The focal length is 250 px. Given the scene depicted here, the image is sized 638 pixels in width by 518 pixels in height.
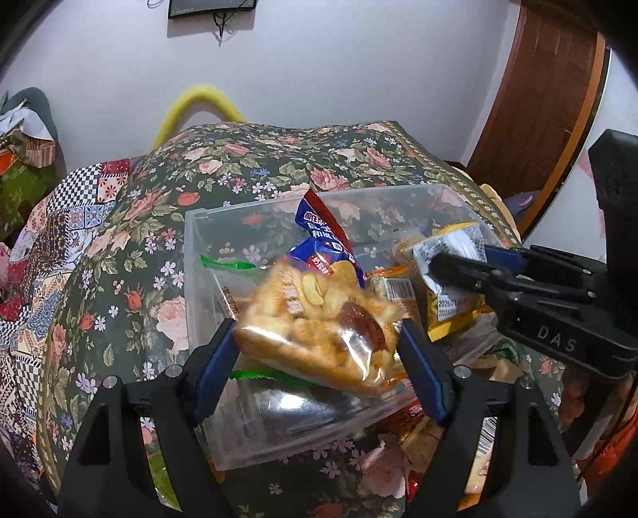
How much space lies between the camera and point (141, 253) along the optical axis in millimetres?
197

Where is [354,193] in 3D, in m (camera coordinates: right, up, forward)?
(0.028, 0.053, 0.196)

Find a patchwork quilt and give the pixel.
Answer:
(60, 222)

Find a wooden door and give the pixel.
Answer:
[550, 111]

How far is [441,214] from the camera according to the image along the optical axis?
244 mm

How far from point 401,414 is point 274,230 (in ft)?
0.519

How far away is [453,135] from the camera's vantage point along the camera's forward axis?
5.421ft

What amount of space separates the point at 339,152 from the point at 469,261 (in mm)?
346

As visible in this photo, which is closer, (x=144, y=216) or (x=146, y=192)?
(x=144, y=216)

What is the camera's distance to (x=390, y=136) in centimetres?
49.0

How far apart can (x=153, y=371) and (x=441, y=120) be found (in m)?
2.064

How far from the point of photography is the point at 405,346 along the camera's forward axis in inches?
3.74

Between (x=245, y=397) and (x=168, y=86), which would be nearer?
(x=245, y=397)

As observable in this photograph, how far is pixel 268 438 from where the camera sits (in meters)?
0.127

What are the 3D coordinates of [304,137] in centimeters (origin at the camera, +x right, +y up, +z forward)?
(-3.7, 29.1, 54.3)

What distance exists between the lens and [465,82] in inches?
48.82

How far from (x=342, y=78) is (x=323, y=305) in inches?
55.71

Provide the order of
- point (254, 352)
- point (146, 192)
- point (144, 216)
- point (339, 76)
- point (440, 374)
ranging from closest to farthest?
1. point (440, 374)
2. point (254, 352)
3. point (144, 216)
4. point (146, 192)
5. point (339, 76)

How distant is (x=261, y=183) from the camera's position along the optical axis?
285 mm

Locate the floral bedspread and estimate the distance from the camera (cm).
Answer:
(279, 167), 31.0 cm

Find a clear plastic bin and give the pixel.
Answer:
(191, 246)
